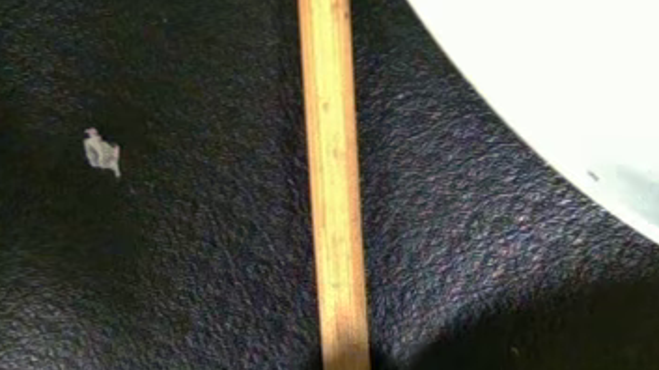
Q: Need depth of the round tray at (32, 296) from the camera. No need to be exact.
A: approximately 97 mm
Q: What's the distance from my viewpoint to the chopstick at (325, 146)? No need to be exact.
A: approximately 88 mm
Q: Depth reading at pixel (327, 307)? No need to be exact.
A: approximately 92 mm
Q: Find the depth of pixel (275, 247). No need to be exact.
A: approximately 95 mm
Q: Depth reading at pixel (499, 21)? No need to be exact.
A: approximately 78 mm
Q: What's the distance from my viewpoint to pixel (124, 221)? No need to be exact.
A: approximately 95 mm
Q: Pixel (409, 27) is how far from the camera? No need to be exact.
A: approximately 90 mm
